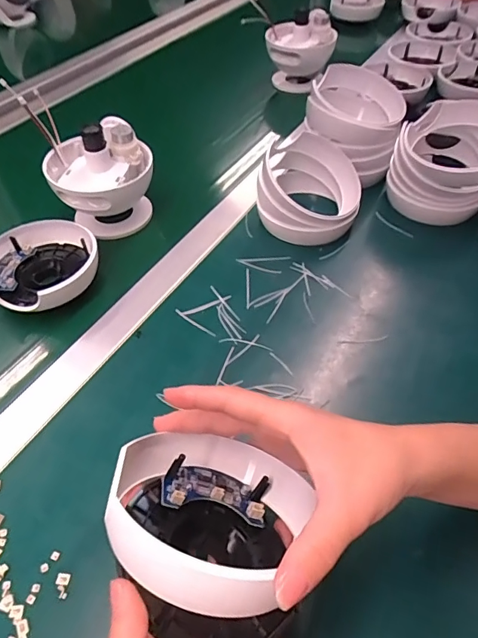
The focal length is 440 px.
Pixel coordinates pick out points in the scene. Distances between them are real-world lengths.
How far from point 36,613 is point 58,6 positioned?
1570mm

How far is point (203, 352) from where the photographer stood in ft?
1.35

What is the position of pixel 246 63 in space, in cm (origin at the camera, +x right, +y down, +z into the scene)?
(1.4, -48.6, 84.5)

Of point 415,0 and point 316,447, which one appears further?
point 415,0

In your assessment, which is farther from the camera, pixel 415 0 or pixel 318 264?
pixel 415 0

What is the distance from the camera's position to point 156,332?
42.5 cm

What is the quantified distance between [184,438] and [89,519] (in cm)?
10.5

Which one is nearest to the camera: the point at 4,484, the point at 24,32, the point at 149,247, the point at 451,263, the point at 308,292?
the point at 4,484

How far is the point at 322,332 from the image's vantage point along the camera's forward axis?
423 millimetres

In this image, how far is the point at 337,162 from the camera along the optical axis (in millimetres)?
530

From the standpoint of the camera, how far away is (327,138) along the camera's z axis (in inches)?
20.81

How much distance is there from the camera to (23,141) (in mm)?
748

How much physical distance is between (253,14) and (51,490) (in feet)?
2.65

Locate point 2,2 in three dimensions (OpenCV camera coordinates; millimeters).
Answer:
(-543, -726, 1022)

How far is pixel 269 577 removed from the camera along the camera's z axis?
18.0cm

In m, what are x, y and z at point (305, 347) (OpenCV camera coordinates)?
(0.062, 0.027, 0.412)

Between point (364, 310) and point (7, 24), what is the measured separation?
1158mm

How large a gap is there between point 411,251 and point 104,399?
0.37 meters

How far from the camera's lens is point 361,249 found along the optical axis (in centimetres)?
51.7

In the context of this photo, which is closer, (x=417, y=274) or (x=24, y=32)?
(x=417, y=274)

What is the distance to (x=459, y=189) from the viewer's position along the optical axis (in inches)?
19.01

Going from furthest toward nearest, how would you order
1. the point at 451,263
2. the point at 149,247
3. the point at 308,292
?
the point at 149,247 > the point at 451,263 > the point at 308,292

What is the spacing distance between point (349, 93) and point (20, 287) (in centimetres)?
47.4
